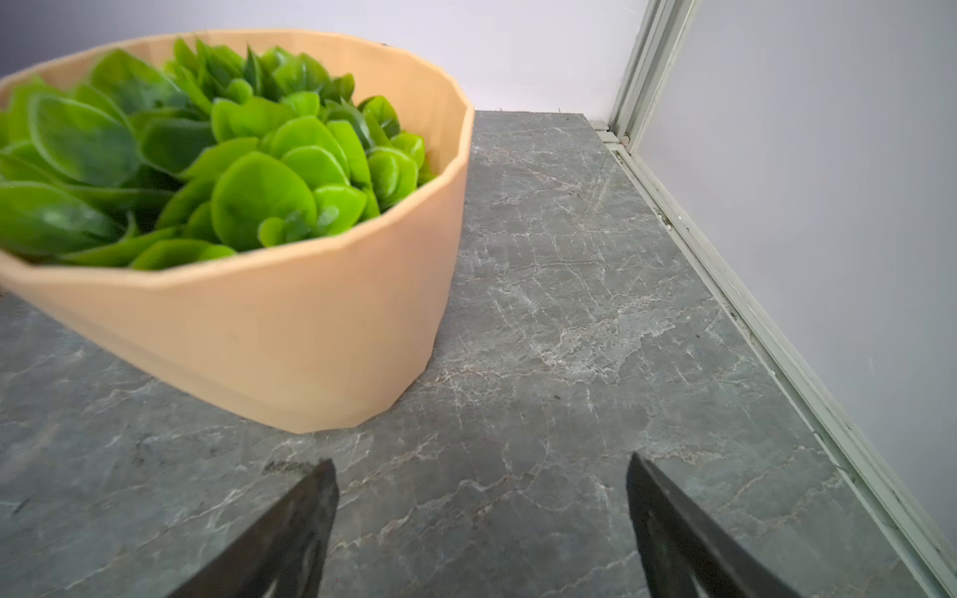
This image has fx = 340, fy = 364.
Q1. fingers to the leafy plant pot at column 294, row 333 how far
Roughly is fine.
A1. Close to 63 millimetres.

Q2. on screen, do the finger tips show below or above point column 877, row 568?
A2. In the image, the finger tips are above point column 877, row 568.

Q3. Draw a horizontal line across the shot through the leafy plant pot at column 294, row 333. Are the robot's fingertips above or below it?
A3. In the shot, the robot's fingertips are below the leafy plant pot at column 294, row 333.

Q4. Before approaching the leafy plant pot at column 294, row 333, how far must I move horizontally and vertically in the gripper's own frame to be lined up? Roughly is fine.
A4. You'd move 46 millimetres to the left and 43 millimetres up.

